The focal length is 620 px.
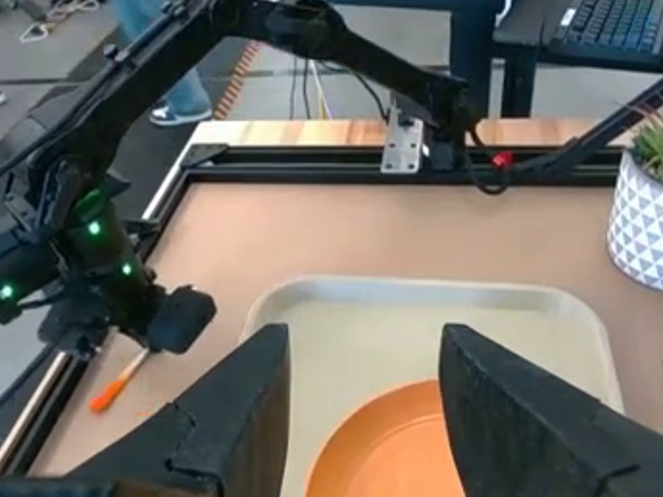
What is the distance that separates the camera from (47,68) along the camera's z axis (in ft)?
12.565

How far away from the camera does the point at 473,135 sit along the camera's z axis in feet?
3.069

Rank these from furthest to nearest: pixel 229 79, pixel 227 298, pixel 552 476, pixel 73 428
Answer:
1. pixel 229 79
2. pixel 227 298
3. pixel 73 428
4. pixel 552 476

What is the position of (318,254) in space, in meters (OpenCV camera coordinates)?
(-0.018, 0.007, 0.782)

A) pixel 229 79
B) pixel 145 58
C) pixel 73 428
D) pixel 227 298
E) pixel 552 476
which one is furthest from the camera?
pixel 229 79

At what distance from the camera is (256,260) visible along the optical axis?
0.780 metres

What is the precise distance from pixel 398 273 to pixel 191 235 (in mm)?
286

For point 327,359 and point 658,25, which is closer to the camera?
point 327,359

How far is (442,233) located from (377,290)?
0.157 meters

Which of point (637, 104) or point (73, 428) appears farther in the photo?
point (637, 104)

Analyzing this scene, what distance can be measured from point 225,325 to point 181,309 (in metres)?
0.159

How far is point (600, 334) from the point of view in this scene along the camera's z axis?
2.009ft

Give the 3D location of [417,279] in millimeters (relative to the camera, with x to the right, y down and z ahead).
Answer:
(100, 36, 733)

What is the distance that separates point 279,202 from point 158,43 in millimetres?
411

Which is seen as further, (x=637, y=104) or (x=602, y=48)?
(x=602, y=48)

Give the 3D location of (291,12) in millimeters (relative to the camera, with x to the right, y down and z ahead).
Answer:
(-35, -199, 519)

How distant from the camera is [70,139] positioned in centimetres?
45.1

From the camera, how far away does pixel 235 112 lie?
3140 mm

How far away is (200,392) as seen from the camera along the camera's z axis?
0.077m

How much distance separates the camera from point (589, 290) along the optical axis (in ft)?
2.285

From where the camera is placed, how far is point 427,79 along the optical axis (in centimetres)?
72.8

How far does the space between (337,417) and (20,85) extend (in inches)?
149.14

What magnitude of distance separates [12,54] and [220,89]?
175.3 centimetres
